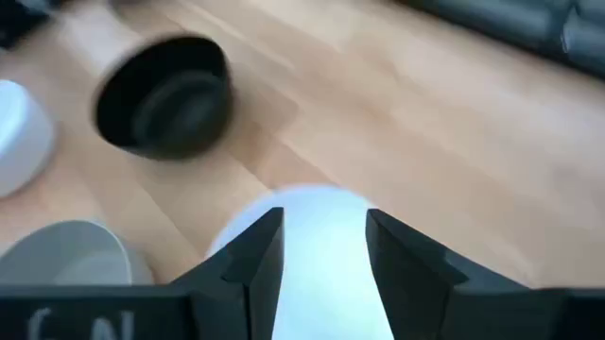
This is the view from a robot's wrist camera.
> How broad is the black bowl at pixel x=163, y=113? [metres] Digits only.
0.152
> Which is further into the scene, the black bowl at pixel x=163, y=113 or the white bowl at pixel x=72, y=254?
black bowl
